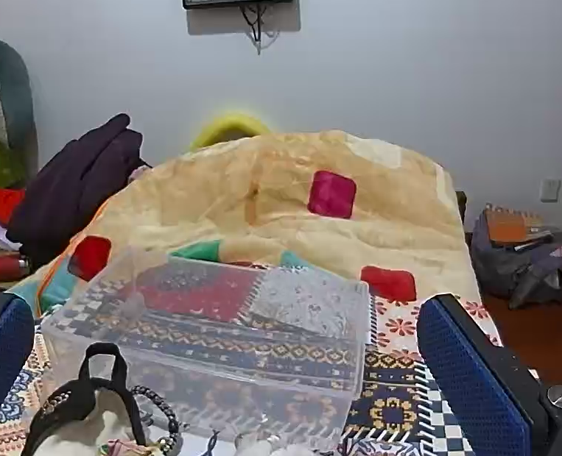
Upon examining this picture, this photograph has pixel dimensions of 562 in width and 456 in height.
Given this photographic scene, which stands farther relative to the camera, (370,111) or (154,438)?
(370,111)

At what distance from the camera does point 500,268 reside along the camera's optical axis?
1386 millimetres

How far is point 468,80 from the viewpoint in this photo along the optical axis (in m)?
1.50

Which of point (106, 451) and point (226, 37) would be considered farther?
point (226, 37)

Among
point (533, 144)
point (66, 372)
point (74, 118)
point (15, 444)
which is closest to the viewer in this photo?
point (15, 444)

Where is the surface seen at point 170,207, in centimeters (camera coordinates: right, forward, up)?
(-21.9, 88.6, 3.9)

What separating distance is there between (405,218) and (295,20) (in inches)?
38.52

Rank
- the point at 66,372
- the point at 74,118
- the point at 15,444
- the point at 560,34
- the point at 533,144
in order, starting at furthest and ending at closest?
1. the point at 74,118
2. the point at 533,144
3. the point at 560,34
4. the point at 66,372
5. the point at 15,444

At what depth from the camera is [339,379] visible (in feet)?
1.35

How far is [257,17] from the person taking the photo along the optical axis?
149.5cm

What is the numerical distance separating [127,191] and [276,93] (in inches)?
33.62

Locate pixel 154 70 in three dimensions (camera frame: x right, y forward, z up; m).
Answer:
(-0.481, 1.625, 0.603)

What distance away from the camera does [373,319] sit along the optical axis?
0.58 meters

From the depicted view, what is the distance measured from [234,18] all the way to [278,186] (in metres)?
0.95

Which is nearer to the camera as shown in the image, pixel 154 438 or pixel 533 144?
pixel 154 438

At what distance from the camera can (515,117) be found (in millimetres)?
1532

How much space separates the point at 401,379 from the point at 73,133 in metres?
1.78

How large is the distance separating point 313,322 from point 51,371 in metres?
0.31

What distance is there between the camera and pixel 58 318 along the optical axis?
0.35m

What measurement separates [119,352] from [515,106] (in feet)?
5.44

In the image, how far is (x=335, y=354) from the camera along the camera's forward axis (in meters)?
0.45

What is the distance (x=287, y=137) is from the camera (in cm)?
95.0

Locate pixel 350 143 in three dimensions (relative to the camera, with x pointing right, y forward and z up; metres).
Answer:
(0.142, 0.910, 0.168)
